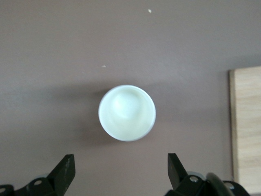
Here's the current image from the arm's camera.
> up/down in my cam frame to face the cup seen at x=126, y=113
up
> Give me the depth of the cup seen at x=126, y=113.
269 mm
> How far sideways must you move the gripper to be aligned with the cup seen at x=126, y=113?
right: 4 mm
